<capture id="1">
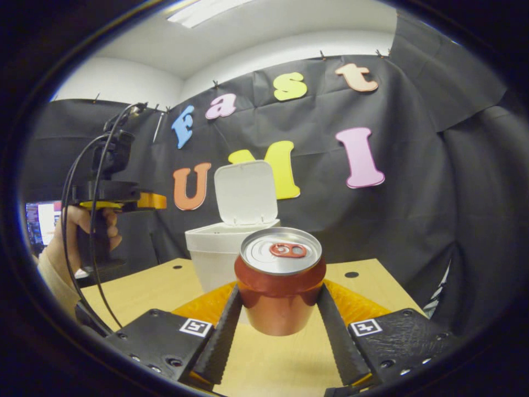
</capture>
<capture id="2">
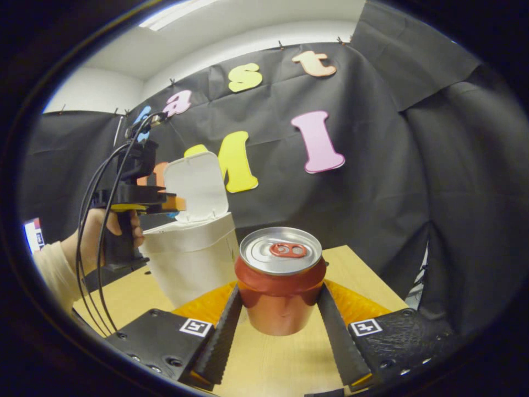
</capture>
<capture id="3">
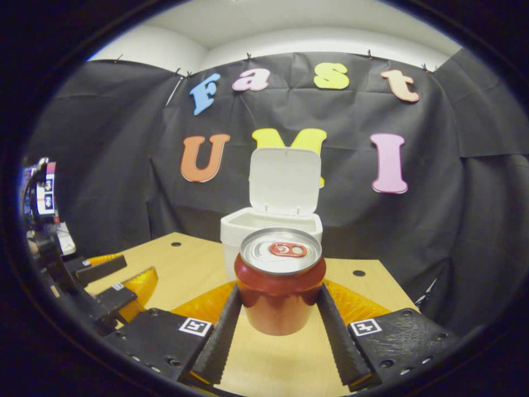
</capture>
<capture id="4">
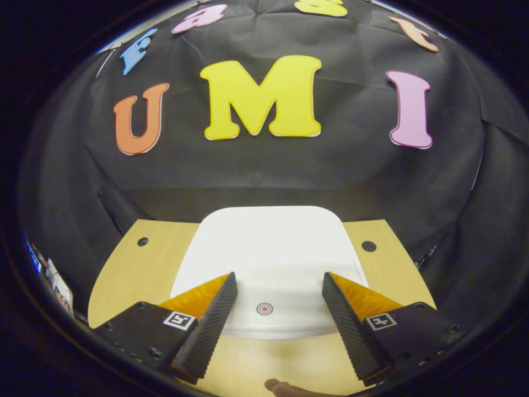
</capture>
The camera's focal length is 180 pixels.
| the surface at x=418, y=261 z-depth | 72.0 cm |
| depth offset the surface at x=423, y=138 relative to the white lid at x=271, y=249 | 13.9 cm |
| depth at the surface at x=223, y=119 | 48.0 cm |
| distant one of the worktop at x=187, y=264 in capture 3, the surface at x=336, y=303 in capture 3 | the worktop at x=187, y=264 in capture 3 |
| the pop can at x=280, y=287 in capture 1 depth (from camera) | 8.9 cm |
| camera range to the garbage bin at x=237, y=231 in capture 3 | 31.7 cm |
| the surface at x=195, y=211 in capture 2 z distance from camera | 48.1 cm |
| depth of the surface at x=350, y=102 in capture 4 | 38.8 cm |
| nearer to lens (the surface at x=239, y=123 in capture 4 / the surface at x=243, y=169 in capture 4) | the surface at x=239, y=123 in capture 4 |
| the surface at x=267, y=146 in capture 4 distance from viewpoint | 51.7 cm |
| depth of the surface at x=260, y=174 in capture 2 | 74.9 cm |
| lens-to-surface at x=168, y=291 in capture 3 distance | 42.3 cm |
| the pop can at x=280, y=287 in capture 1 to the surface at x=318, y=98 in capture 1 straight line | 97.7 cm |
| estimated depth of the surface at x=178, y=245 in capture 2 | 28.2 cm |
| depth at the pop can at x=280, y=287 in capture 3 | 8.8 cm |
